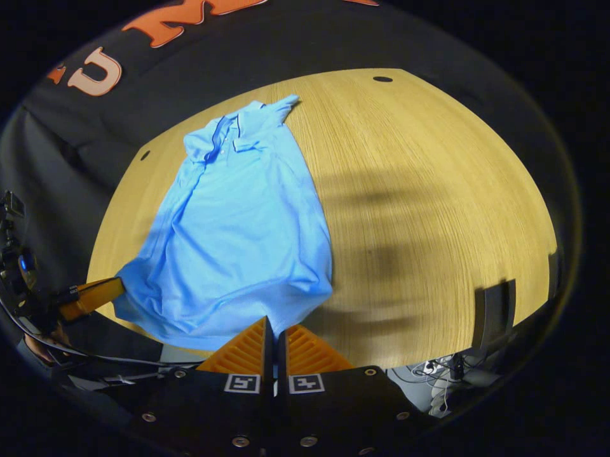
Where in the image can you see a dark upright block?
(492, 311)

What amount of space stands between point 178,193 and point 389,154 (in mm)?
334

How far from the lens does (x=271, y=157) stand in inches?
10.71

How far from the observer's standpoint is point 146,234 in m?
0.294

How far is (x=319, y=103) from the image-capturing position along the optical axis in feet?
1.113

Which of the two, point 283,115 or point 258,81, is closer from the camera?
point 283,115

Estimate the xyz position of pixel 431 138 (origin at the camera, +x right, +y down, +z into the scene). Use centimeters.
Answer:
(19.3, -14.8, 22.9)

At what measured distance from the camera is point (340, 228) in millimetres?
207

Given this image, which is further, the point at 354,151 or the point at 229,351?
the point at 354,151

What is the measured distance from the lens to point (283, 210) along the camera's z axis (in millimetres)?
226

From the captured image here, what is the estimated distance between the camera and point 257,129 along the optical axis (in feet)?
1.042

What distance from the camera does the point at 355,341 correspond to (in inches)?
6.02

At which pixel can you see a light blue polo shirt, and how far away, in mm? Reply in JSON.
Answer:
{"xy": [239, 241], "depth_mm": 225}

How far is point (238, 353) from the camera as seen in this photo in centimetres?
8.5

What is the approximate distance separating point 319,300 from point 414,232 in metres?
0.119

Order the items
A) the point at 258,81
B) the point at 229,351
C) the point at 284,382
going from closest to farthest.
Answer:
the point at 284,382 → the point at 229,351 → the point at 258,81

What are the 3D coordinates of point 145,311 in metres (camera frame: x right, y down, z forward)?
(-0.202, 0.124, 0.184)

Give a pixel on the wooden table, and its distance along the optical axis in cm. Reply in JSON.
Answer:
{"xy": [436, 190], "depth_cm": 19.6}

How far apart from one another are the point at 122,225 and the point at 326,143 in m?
0.499

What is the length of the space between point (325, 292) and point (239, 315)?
7.5 cm
